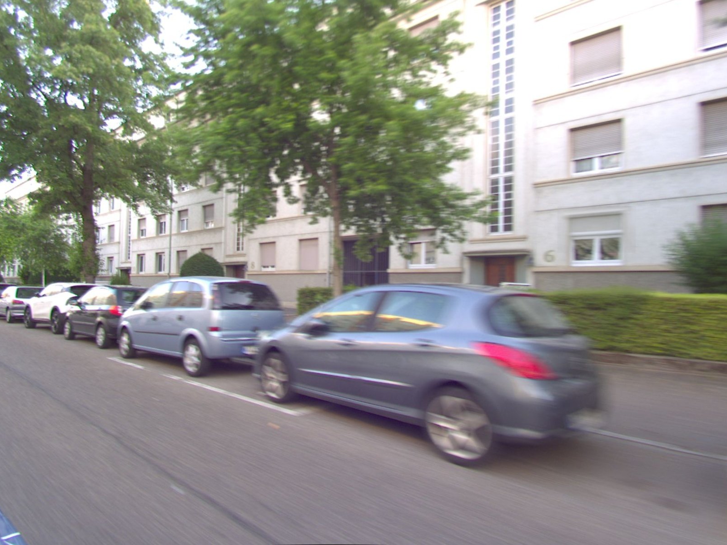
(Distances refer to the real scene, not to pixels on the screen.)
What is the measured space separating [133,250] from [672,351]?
4009cm

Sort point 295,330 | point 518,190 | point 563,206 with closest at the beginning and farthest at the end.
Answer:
point 295,330 → point 563,206 → point 518,190

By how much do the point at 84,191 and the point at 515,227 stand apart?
888 inches

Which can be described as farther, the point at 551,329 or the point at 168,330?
the point at 168,330

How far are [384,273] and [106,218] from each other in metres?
34.1

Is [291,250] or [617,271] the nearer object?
[617,271]

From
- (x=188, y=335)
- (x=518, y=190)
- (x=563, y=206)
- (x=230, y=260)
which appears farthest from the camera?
(x=230, y=260)

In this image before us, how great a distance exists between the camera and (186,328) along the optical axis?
7.20 meters

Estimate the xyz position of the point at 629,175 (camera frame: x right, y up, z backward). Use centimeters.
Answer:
(842, 301, -1499)

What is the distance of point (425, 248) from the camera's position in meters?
20.1

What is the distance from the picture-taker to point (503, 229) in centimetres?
1813

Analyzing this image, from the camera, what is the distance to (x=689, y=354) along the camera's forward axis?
8.12 metres

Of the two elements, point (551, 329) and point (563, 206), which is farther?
point (563, 206)

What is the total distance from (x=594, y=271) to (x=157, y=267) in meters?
32.2

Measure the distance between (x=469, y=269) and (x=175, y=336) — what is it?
1340 cm

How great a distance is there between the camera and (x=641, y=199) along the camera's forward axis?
48.5ft

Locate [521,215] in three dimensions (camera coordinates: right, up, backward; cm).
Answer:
(587, 206, -1740)

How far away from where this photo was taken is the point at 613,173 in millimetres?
15251

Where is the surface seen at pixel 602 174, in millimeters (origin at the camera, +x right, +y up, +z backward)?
(7834, 3143, -15494)

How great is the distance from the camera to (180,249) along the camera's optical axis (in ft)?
110

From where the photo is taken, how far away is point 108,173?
22.0 meters

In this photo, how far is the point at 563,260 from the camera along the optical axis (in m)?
16.2

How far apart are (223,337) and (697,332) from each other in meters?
7.81
